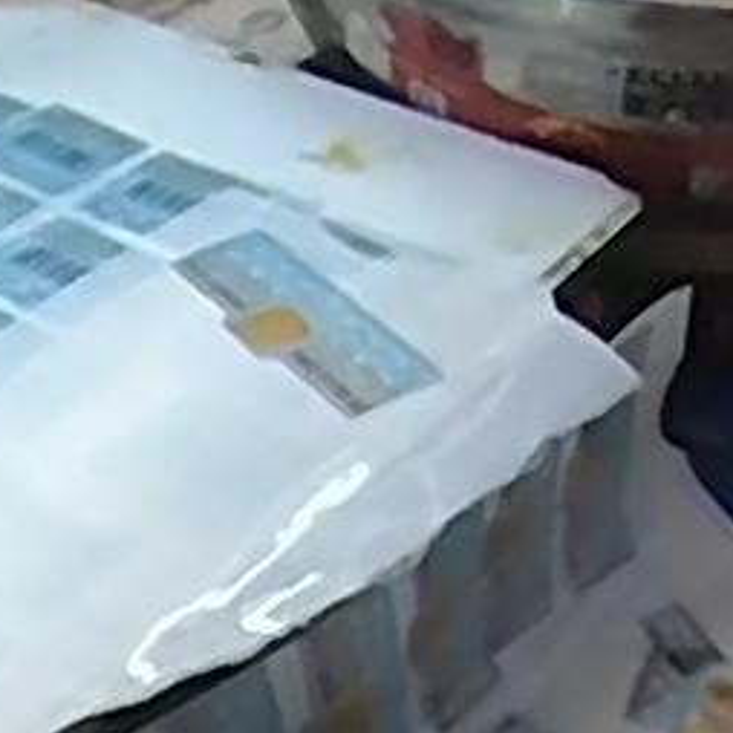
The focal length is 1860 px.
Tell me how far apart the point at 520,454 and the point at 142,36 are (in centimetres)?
26.3

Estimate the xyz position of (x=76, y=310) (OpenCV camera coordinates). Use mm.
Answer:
(-83, -16, 544)

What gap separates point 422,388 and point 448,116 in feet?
0.469

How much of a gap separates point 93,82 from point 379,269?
158 millimetres

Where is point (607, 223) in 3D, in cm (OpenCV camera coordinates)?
(7.4, -4.4, 56.9)

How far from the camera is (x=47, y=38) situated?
26.77 inches

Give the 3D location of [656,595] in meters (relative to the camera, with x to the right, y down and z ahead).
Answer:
(0.098, 0.077, 0.627)

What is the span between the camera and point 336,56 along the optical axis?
0.662 meters

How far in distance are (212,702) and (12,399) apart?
0.320 feet

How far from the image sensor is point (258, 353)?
0.525 m

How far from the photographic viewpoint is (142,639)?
0.442 metres

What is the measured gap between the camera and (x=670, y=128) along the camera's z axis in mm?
588

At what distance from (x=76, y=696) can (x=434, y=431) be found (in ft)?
0.412

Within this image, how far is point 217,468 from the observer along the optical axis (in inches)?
19.33

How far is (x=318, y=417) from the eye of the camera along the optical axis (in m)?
0.504

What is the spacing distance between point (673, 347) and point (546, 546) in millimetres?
76

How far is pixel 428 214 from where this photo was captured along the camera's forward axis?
0.580 m

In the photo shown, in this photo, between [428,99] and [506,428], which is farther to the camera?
[428,99]

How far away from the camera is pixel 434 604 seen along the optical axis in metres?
0.555
